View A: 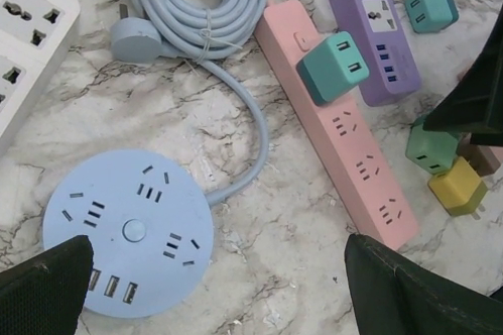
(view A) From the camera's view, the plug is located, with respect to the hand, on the right.
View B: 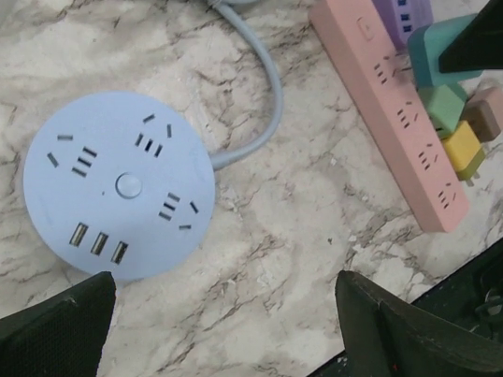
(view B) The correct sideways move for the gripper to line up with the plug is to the right.
